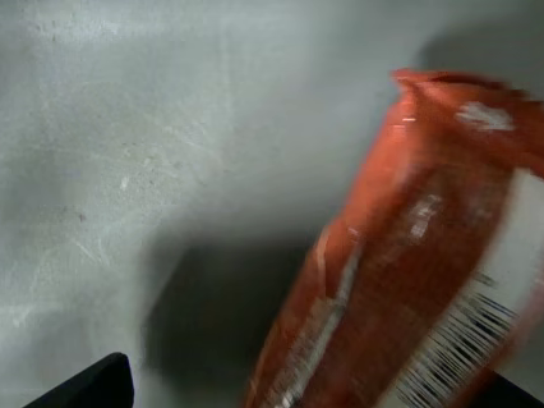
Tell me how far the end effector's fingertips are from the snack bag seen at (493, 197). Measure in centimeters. 5.9
